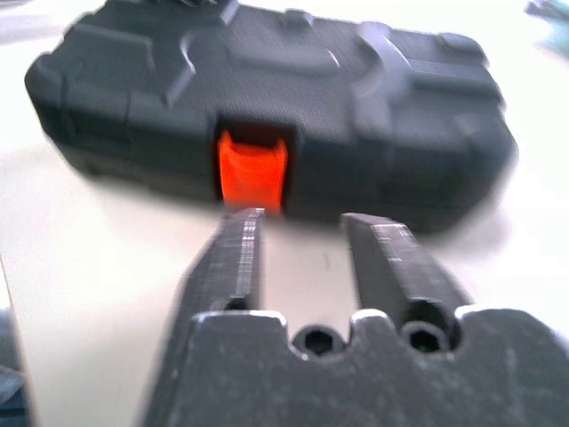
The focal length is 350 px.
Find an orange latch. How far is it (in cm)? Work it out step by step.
Location: (253, 169)
Endpoints: (220, 166), (284, 177)
Size in pixels = √((284 − 220)² + (177 − 166)²) = 65 px
Actual size ≈ 2.8 cm
Depth = focal length × actual size ÷ size in pixels = 350 × 2.8 ÷ 65 = 15.1 cm
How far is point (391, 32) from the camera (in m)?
0.188
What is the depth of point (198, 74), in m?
0.156
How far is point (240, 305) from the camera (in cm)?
6.6
